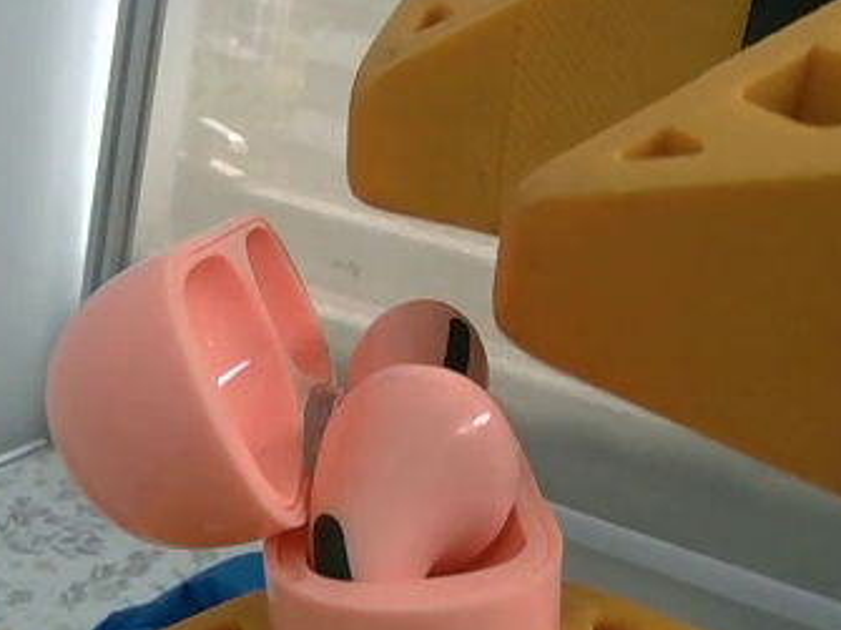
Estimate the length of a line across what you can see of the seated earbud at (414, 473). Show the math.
Actual size ≈ 1.5 cm
Endpoints: (315, 473), (520, 473)
Size in the image = 520 - 315 = 205 px
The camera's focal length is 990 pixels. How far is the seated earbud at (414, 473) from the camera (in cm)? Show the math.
Distance from the camera = focal length · actual size / size in the image = 990 · 1.5 / 205 = 7.2 cm
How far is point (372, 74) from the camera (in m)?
0.103
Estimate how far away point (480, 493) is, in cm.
6.8
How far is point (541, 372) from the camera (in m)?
0.853
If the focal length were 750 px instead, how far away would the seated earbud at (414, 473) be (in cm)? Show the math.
Distance from the camera = focal length · actual size / size in the image = 750 · 1.5 / 205 = 5.5 cm
